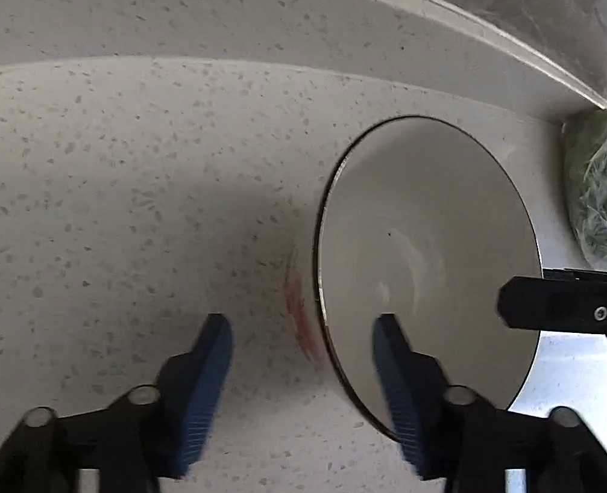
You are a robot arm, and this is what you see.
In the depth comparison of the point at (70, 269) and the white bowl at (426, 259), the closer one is the point at (70, 269).
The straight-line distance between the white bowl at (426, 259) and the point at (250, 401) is 12 cm.
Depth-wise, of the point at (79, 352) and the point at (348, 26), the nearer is the point at (79, 352).
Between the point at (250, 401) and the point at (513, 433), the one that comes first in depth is the point at (513, 433).
